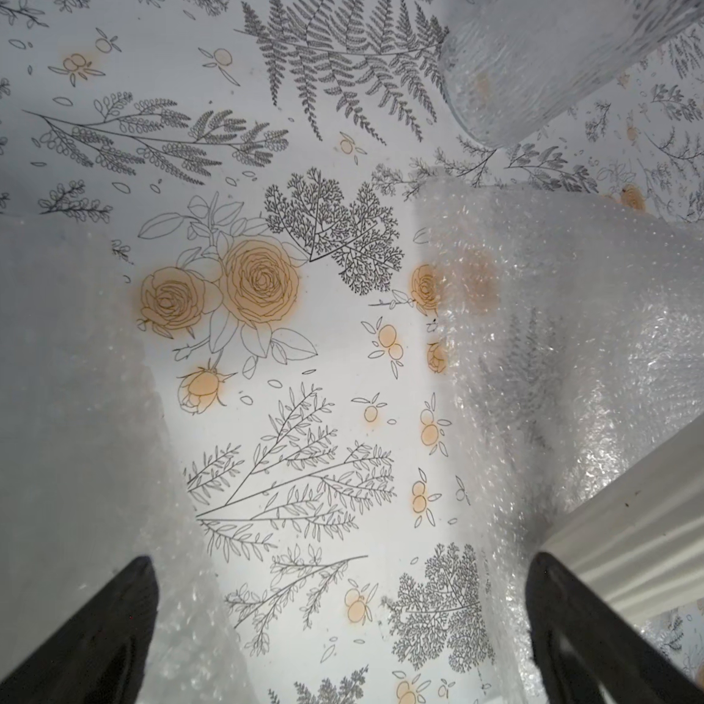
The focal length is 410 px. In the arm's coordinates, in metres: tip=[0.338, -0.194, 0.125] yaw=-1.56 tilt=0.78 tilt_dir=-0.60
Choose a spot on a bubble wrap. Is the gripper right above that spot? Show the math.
Bubble wrap: pixel (605, 322)
Spot straight below the gripper: (223, 491)
Offset right in the image ≈ 0.278 m
Offset up in the image ≈ 0.091 m
Image right, in the arm's axes = (cos(yaw), sin(yaw)) = (cos(-1.56), sin(-1.56)) = (0.011, -1.000)
Image up, in the arm's axes = (-sin(yaw), cos(yaw)) = (1.000, 0.011)
Move = offset right × image right + offset up × image up = 0.278 × (0.011, -1.000) + 0.091 × (1.000, 0.011) = (0.094, -0.277) m
Goal = tip + move = (0.338, -0.194) + (0.094, -0.277) = (0.432, -0.471) m
Length of the move = √(0.094² + (-0.277)²) = 0.293 m
Lined up (within 0.02 m)? 0.293 ≥ 0.02, so no
